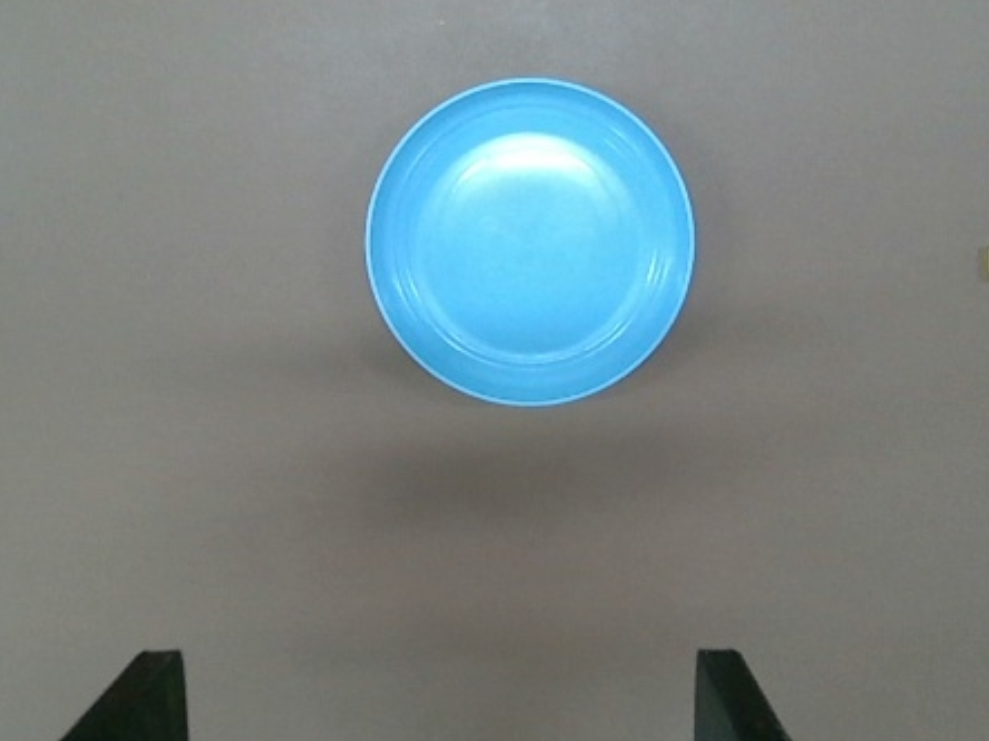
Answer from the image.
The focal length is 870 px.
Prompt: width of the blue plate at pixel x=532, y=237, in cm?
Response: Width-wise, the blue plate at pixel x=532, y=237 comes in at 19.9 cm.

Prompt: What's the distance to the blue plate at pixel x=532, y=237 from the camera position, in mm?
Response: The camera is separated from the blue plate at pixel x=532, y=237 by 537 mm.

